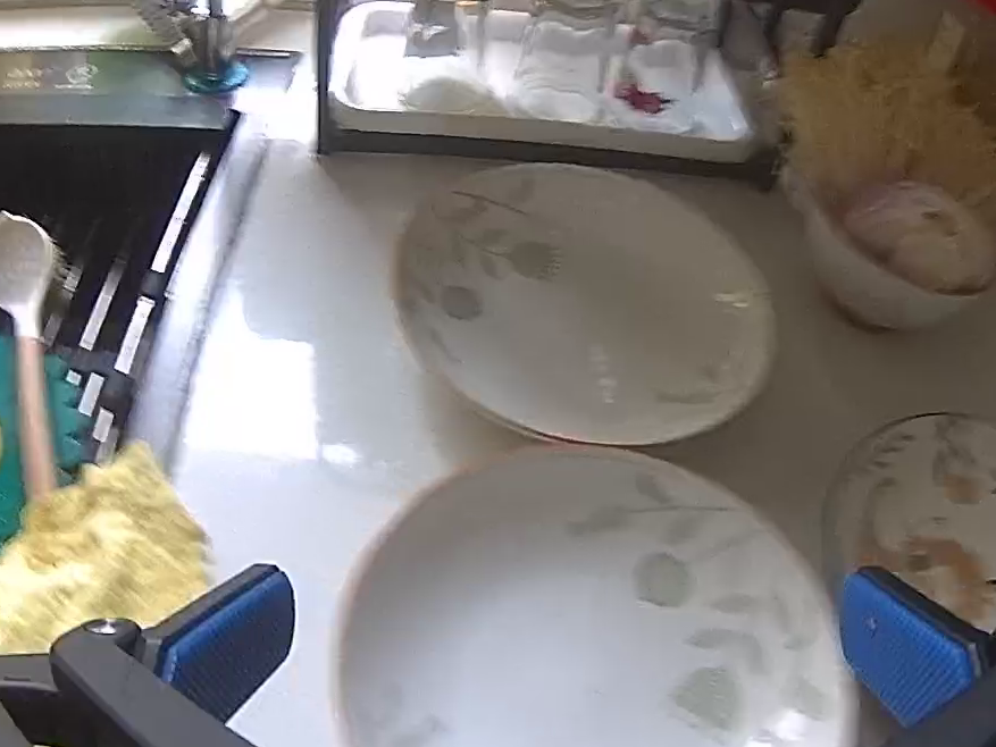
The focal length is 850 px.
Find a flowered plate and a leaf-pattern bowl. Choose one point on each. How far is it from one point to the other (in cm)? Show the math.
Flowered plate: pixel (946, 502), depth ≈ 39.3 cm
Leaf-pattern bowl: pixel (580, 307), depth ≈ 43.1 cm
Difference across the image ≈ 20.7 cm
Depth difference = 43.1 − 39.3 = 3.8 cm
Distance = √(difference across the image² + depth difference²) = √(20.7² + 3.8²) = 21.0 cm
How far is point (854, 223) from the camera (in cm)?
40.5
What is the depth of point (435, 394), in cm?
38.2
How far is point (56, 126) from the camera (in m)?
0.453
